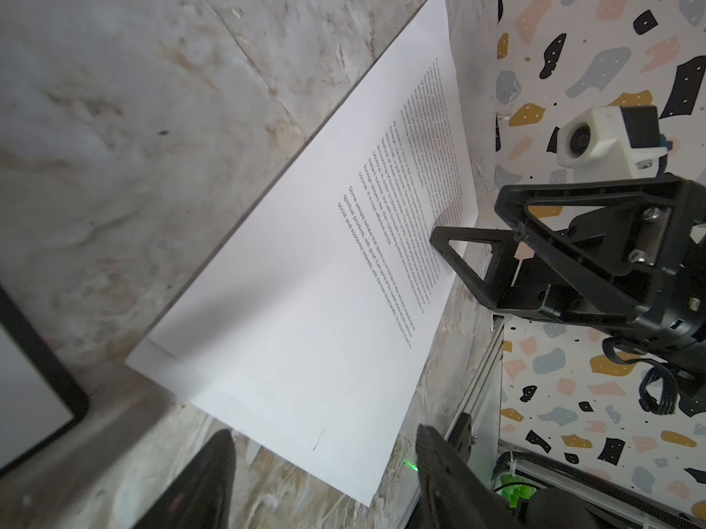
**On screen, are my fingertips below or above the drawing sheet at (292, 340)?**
In the picture, the fingertips are below the drawing sheet at (292, 340).

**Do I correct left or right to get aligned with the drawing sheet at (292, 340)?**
That's left.

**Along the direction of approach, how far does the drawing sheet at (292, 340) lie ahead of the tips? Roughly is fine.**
Approximately 0.06 m.

